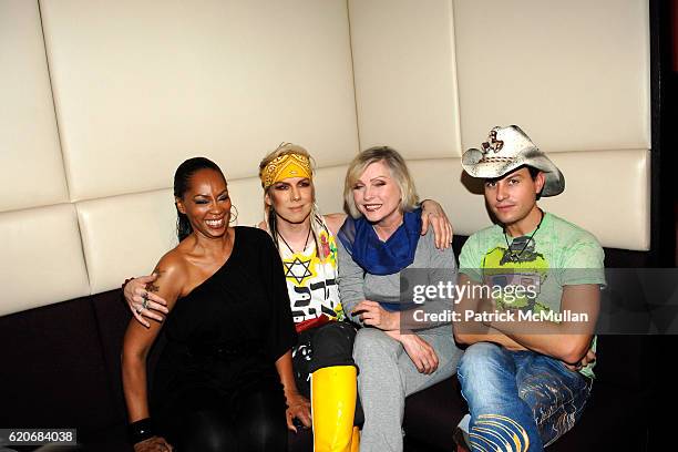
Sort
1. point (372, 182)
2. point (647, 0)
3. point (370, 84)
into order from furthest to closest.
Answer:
point (370, 84), point (372, 182), point (647, 0)

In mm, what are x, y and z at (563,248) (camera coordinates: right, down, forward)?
(834, 84, 2145)

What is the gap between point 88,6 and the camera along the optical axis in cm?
245

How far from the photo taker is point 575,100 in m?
2.36

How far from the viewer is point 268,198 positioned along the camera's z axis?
8.80 ft

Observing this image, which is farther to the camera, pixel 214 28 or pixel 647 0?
pixel 214 28

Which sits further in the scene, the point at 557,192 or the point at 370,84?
the point at 370,84

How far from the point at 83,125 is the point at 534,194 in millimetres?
1893

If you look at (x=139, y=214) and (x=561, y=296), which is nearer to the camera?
(x=561, y=296)

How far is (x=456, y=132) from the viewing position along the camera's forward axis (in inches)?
114

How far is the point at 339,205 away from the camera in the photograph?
10.7 ft

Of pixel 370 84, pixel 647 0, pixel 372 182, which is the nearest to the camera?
pixel 647 0

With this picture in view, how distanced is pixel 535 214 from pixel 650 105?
0.57 metres

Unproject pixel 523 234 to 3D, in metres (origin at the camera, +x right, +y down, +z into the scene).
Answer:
(0.73, 0.03, 2.27)

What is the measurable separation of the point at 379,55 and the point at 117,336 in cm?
198

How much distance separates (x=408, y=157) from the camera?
319 centimetres

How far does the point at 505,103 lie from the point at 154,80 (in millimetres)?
1603

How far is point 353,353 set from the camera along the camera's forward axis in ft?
7.58

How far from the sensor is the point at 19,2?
2312mm

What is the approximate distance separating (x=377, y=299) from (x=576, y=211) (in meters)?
0.92

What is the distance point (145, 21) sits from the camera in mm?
2600

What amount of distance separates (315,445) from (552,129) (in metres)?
1.61

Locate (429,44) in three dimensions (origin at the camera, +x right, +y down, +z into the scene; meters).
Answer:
(0.46, -0.92, 2.92)
